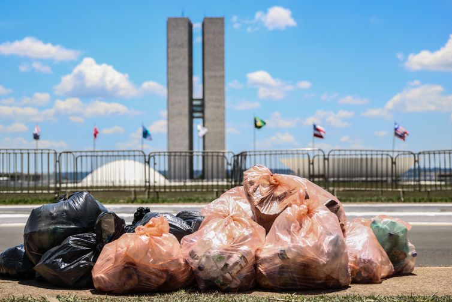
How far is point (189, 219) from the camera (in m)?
5.66
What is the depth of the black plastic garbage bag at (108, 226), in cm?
512.9
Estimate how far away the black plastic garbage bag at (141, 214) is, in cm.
590.2
